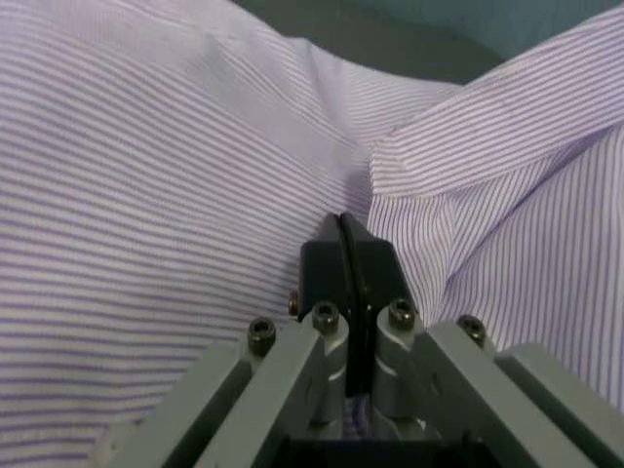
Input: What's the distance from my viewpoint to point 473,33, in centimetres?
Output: 48.0 cm
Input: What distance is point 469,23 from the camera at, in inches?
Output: 18.5 in
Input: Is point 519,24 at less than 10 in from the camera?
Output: no
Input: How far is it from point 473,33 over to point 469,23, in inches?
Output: 0.7 in
